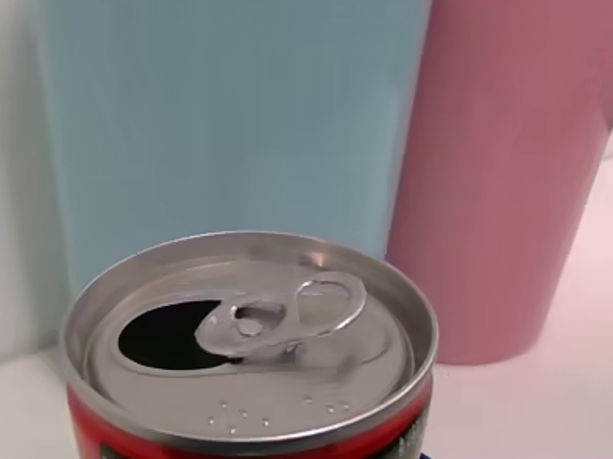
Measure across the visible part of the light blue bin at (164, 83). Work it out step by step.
Actual span ≈ 13.9 cm
Edge pixels: (46, 105), (417, 63)
Apparent span = √((417 − 46)² + (105 − 63)²) = 373 px
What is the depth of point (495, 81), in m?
0.28
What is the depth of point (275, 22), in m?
0.18
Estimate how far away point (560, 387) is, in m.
0.34
